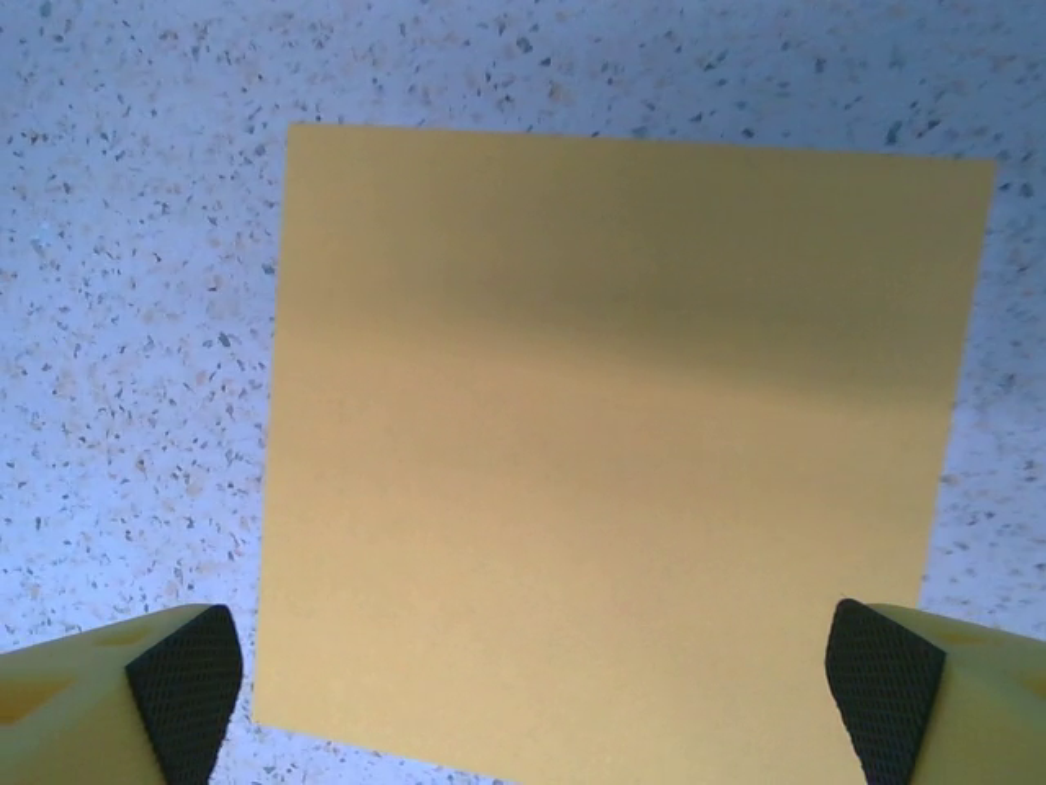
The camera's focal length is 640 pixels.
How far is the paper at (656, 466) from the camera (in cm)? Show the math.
Actual size: about 18.9 cm
Edges: (268, 444), (936, 483)
Apparent size = sqrt((936 - 268)^2 + (483 - 444)^2) = 669 px
Depth = focal length * actual size / apparent size = 640 * 18.9 / 669 = 18.1 cm
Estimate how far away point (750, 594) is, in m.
0.18
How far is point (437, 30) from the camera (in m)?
0.18
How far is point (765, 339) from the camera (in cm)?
16.9
